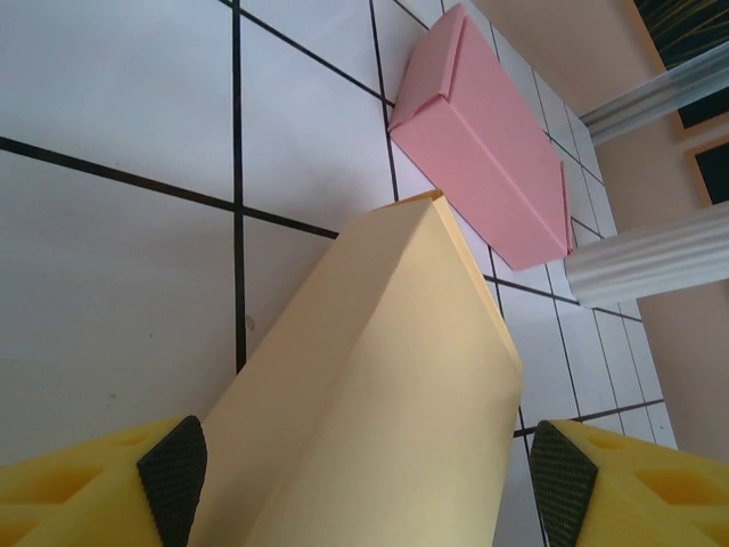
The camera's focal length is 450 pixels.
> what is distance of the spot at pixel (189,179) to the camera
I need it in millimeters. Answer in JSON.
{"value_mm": 161}
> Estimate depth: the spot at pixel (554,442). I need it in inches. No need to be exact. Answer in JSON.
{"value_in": 3}
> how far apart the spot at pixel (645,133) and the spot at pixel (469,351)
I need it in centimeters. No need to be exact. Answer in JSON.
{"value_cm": 68}
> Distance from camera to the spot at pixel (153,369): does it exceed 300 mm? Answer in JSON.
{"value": false}
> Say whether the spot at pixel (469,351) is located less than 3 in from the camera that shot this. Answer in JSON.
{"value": false}
